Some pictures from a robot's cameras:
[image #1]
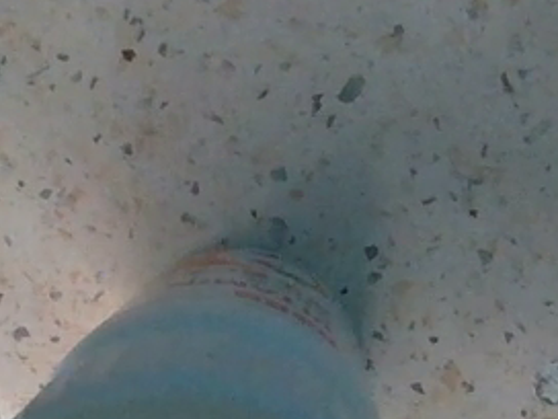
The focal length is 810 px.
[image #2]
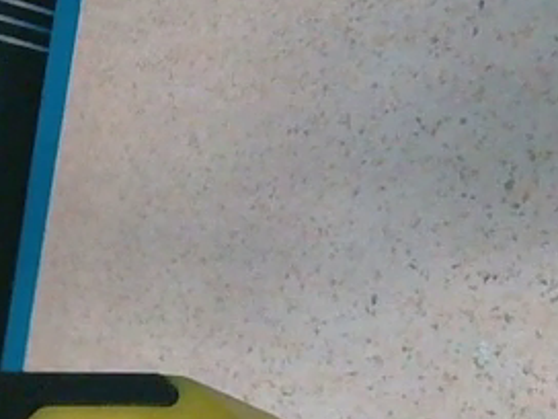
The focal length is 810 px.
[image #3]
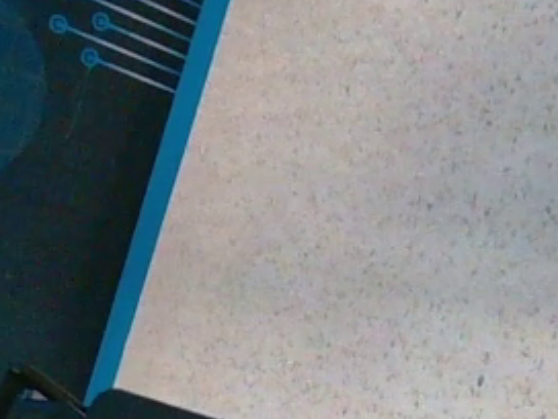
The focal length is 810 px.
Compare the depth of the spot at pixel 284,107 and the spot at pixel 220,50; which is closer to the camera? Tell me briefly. The spot at pixel 284,107, I think.
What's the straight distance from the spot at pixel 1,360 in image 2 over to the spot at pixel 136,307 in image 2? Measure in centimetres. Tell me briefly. Just about 27.0 centimeters.
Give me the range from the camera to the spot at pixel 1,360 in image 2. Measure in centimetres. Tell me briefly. Maybe 75.2 centimeters.
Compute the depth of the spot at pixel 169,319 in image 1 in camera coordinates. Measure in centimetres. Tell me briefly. Depth: 8.4 centimeters.
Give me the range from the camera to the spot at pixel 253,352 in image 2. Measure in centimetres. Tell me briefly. Maybe 45.3 centimeters.
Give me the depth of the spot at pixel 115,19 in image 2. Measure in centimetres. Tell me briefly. Looks like 64.6 centimeters.
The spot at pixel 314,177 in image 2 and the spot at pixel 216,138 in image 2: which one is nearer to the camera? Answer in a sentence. The spot at pixel 314,177 in image 2 is nearer the lens.
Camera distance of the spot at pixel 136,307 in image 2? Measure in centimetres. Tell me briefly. Close to 55.7 centimeters.
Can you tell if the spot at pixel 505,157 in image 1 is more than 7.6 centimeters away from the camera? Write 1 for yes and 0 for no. 1
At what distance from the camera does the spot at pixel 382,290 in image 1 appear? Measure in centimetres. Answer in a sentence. I'd say 15.0 centimeters.
